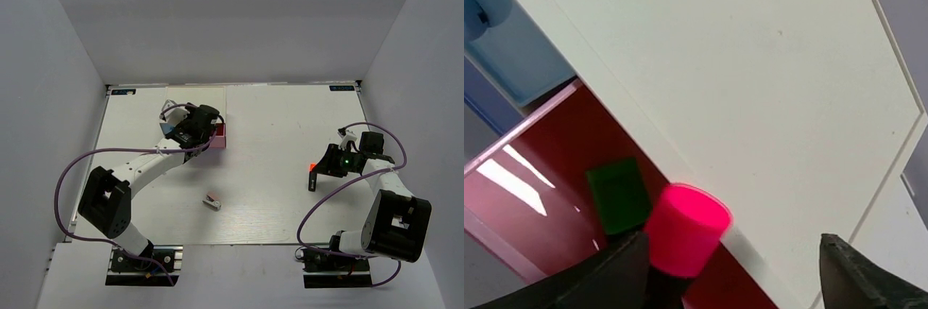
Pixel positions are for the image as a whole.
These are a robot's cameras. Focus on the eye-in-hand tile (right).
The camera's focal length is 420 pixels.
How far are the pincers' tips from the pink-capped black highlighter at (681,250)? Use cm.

1.8cm, roughly.

